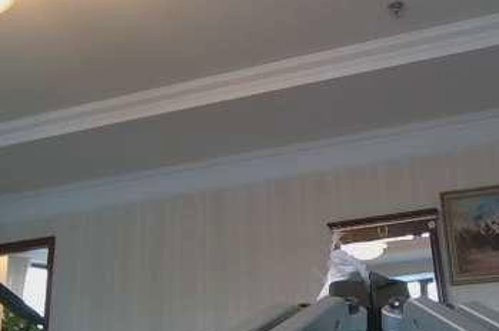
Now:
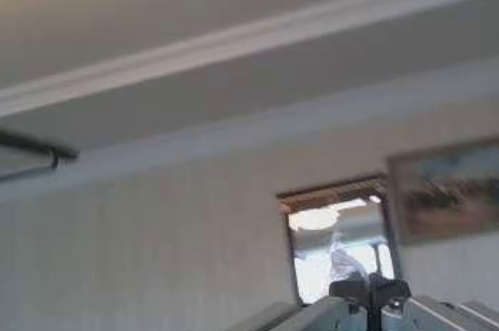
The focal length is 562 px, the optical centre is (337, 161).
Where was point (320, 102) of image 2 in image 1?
[377, 134]
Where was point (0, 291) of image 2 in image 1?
[55, 298]
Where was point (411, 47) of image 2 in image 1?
[471, 84]
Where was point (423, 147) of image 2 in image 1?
[479, 185]
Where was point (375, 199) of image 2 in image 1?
[425, 234]
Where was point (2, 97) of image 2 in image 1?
[75, 113]
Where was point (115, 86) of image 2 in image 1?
[179, 108]
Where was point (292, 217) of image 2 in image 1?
[341, 247]
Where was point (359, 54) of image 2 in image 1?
[418, 89]
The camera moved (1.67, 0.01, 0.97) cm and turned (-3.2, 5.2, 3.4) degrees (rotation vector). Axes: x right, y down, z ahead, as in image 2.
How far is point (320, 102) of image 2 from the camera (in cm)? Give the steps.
Same point in image 1: (377, 134)
Lens distortion: small
Corrected for the turn = (377, 134) rotated by (3.2, -5.2, -3.4) degrees = (323, 102)
Shift in x = 323 - 320 = 3 px, too small to triangulate
Depth by eye: about 400.6 cm
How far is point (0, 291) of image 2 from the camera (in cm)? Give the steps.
Same point in image 1: (55, 298)
Lens distortion: small
Corrected for the turn = (55, 298) rotated by (3.2, -5.2, -3.4) degrees = (0, 290)
Shift in y = 290 - 291 = -1 px, too small to triangulate
Depth by eye: about 425.9 cm
